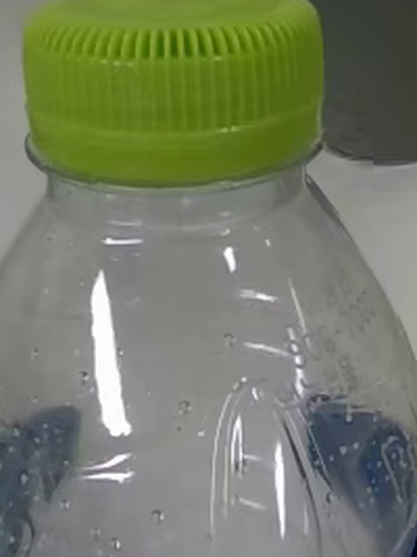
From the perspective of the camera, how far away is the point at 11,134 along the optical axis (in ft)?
2.14

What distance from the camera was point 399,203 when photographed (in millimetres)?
551

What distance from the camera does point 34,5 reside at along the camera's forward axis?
0.70m

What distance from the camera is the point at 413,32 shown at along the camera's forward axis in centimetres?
40.6

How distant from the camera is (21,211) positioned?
61.9cm

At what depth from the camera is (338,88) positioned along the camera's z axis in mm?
476

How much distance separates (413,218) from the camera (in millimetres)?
545
